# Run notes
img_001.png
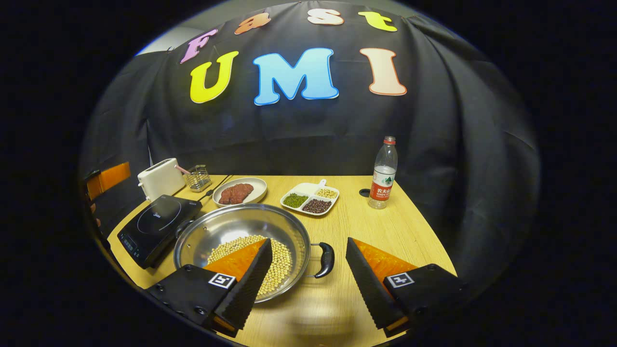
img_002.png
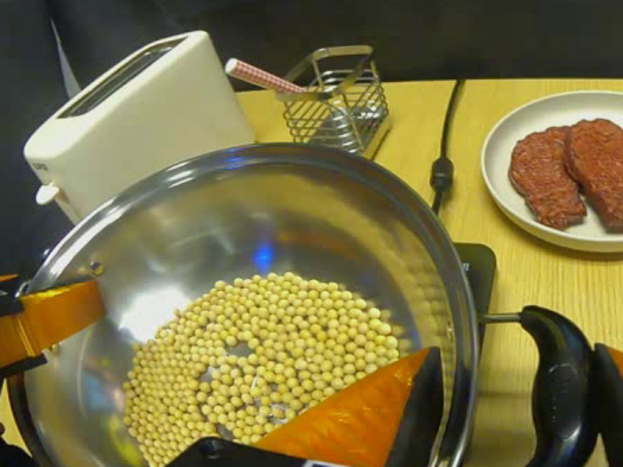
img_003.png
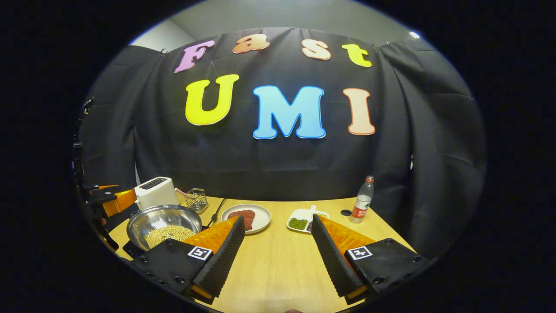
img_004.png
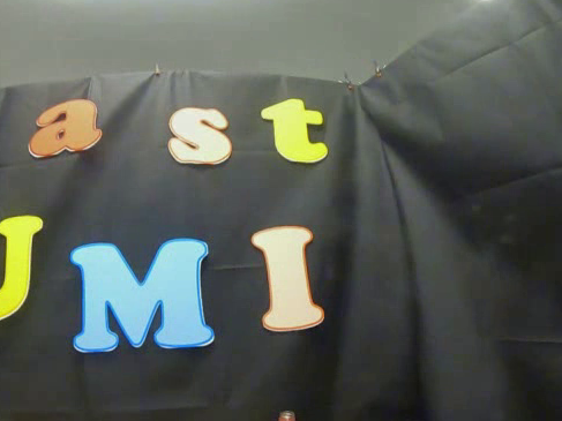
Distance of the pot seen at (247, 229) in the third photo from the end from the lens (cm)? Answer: 28.3 centimetres
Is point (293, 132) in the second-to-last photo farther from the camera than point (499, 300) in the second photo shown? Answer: yes
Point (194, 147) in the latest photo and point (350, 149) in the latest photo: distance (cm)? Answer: 51.4 centimetres
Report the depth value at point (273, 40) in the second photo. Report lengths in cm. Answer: 58.9 centimetres
